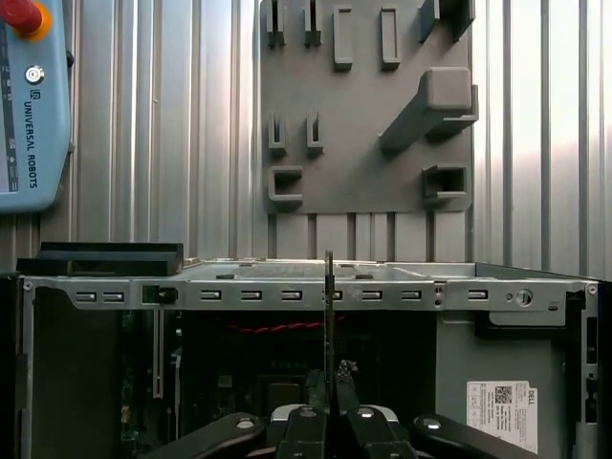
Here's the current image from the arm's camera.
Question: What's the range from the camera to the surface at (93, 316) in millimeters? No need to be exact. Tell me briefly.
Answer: The depth is 317 millimeters.

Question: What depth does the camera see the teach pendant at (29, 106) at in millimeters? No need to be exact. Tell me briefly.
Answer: Roughly 341 millimeters.

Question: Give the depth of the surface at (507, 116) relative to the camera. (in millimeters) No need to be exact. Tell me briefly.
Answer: About 381 millimeters from the camera.

